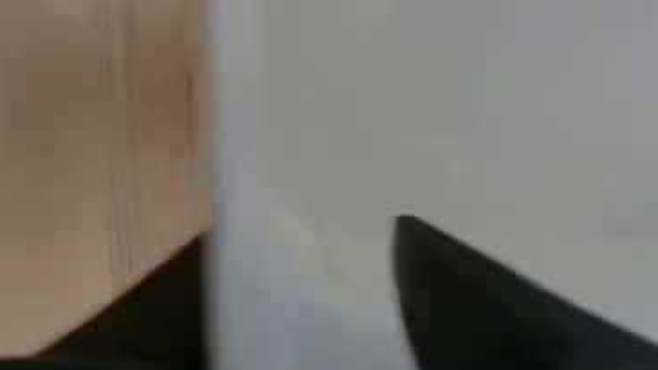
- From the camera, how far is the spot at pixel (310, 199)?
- Around 5.9 inches
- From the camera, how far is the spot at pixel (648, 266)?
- Around 6.7 inches
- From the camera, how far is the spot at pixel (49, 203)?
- Around 5.5 inches
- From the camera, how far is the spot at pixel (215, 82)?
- Around 5.3 inches
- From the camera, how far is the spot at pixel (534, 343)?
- Around 2.6 inches
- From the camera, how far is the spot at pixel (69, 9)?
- Around 4.9 inches
